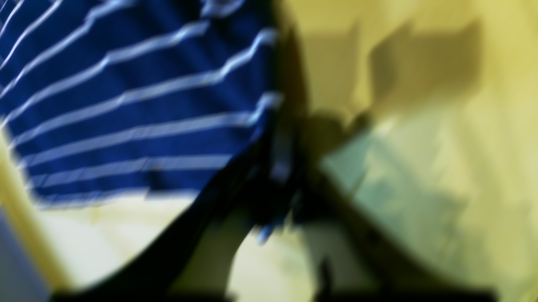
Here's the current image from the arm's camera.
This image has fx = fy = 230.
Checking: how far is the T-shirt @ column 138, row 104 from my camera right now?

about 17.2cm

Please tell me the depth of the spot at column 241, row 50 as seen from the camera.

about 11.9cm

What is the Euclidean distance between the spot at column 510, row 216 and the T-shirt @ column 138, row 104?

about 24.4cm

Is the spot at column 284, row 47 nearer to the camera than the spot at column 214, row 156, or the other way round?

the spot at column 284, row 47

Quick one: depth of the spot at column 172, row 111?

about 16.3cm

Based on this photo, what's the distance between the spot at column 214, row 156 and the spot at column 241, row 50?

about 7.7cm

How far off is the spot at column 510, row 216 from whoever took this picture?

about 11.8cm

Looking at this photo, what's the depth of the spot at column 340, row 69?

about 11.6cm

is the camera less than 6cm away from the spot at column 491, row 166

nope

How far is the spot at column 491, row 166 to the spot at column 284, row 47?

about 12.0cm

